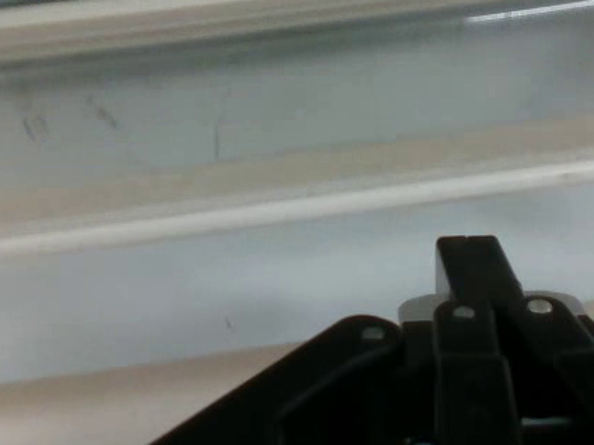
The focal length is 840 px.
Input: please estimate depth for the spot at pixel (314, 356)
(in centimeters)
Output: 13.6 cm.
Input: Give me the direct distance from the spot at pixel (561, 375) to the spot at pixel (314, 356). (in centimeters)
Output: 3.8 cm.
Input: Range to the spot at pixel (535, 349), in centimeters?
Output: 13.3 cm.
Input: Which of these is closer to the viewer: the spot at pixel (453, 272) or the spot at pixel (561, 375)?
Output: The spot at pixel (561, 375).
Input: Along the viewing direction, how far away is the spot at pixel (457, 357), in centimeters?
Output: 12.7 cm.
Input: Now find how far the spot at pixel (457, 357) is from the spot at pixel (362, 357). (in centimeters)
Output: 1.6 cm.
